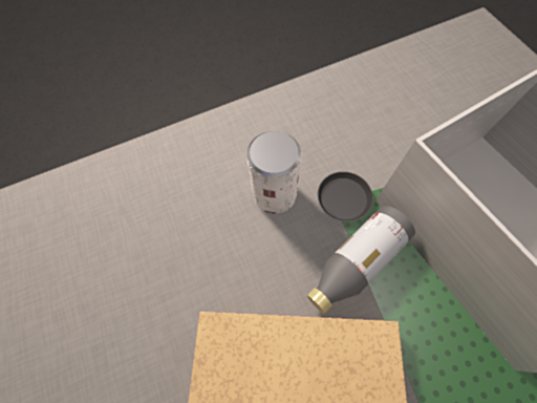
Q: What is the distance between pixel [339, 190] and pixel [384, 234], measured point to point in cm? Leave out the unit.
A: 11.1
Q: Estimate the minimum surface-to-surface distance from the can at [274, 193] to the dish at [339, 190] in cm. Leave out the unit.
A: 3.1
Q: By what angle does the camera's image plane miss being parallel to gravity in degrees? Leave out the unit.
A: 66
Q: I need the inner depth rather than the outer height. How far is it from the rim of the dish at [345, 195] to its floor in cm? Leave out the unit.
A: 1.0
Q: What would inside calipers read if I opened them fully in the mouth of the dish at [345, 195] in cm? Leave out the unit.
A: 8.0
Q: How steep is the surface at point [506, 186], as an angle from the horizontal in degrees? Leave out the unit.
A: 0
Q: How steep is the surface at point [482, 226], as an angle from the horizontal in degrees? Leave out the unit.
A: 90
